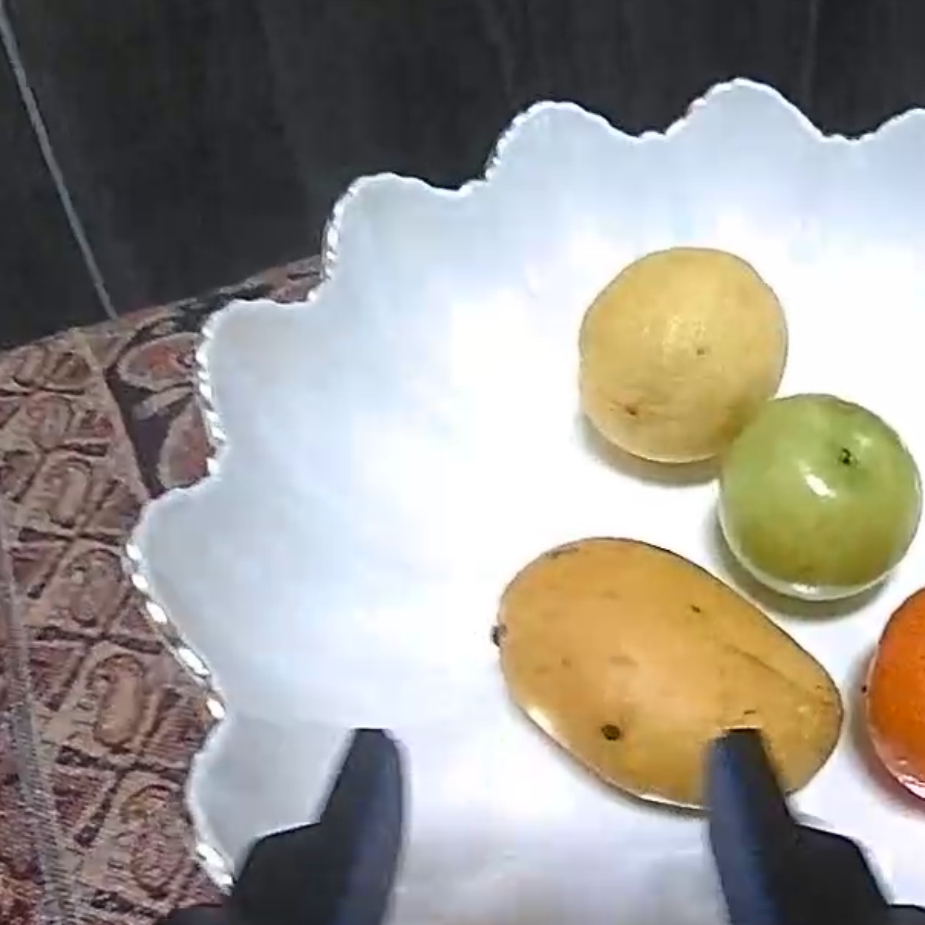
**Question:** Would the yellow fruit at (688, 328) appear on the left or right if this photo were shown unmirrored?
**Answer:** right

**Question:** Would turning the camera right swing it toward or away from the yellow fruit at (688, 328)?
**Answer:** toward

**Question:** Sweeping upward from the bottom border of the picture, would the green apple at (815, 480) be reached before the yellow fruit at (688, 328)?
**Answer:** yes

